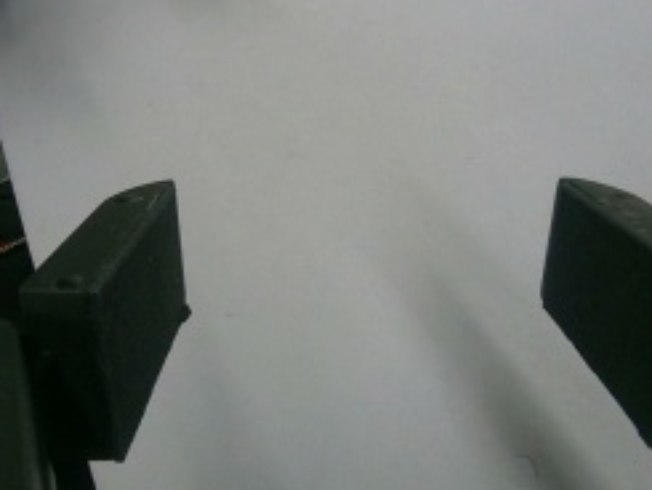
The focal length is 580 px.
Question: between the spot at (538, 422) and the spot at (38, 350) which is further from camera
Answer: spot at (538, 422)

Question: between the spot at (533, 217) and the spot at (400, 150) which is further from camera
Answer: spot at (400, 150)

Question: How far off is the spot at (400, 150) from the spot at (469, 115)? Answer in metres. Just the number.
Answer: 0.025

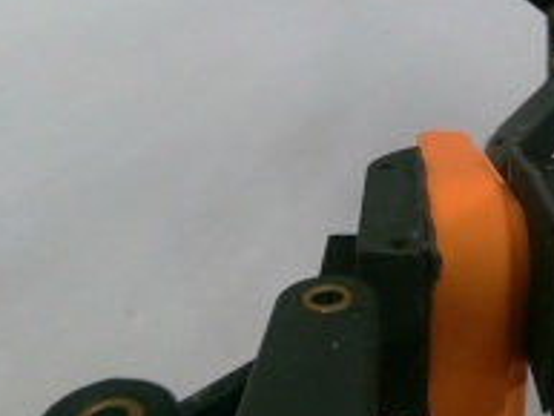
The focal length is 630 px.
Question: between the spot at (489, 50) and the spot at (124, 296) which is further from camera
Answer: spot at (489, 50)

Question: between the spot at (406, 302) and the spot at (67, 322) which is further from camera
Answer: spot at (67, 322)

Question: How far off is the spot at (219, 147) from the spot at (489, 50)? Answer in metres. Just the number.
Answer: 0.225

